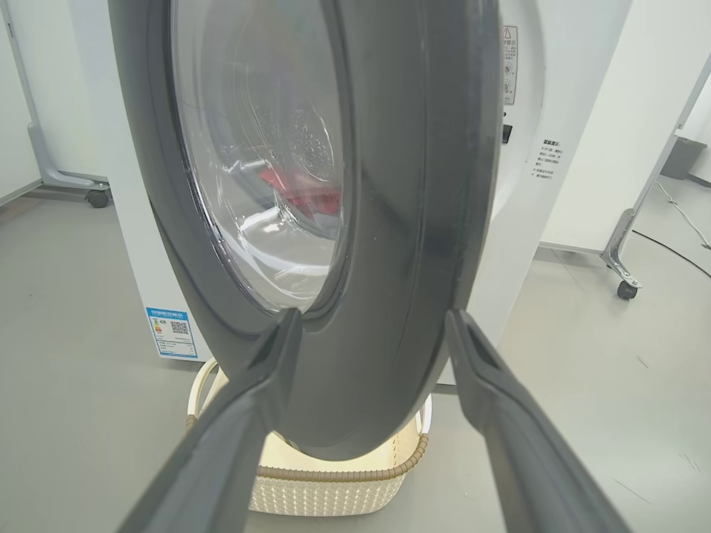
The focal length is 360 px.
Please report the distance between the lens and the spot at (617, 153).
The spot at (617, 153) sits about 32.8 in away.

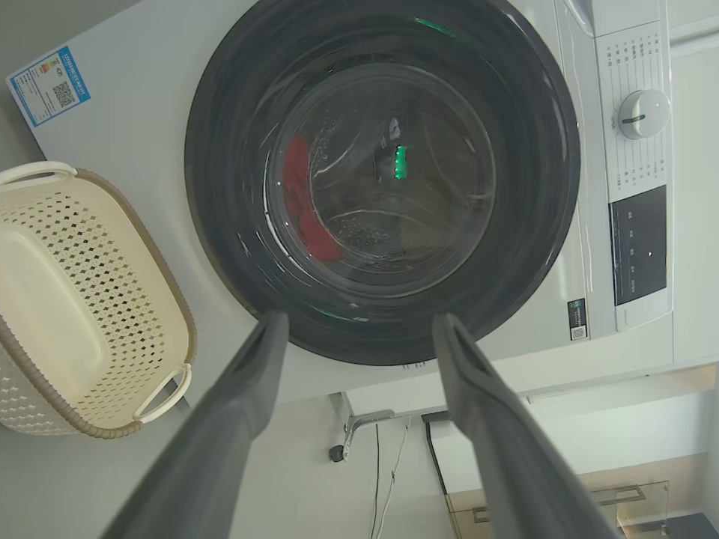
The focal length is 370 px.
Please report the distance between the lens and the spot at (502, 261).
The spot at (502, 261) sits about 16.4 in away.

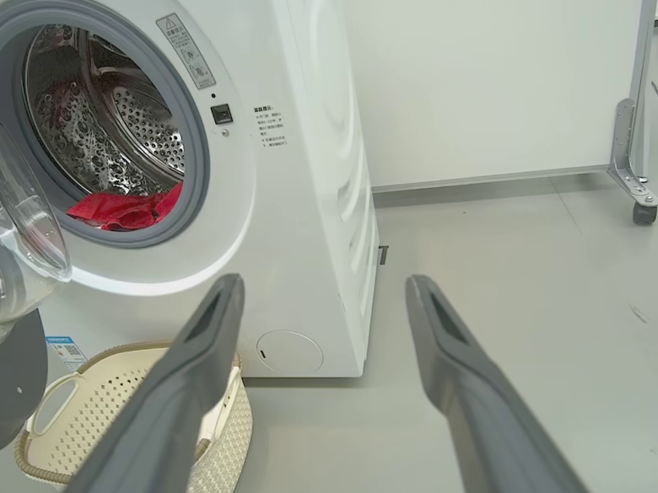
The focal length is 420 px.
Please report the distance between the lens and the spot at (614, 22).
The spot at (614, 22) sits about 29.7 in away.

